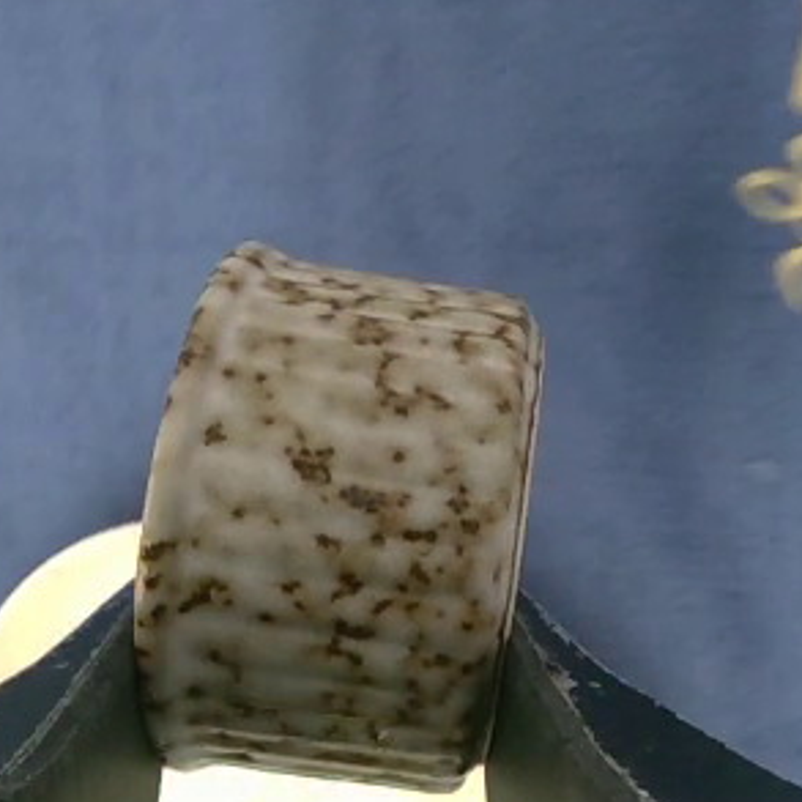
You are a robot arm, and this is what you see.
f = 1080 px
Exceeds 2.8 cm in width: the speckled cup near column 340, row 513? yep
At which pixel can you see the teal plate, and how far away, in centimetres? I can't see the teal plate here.
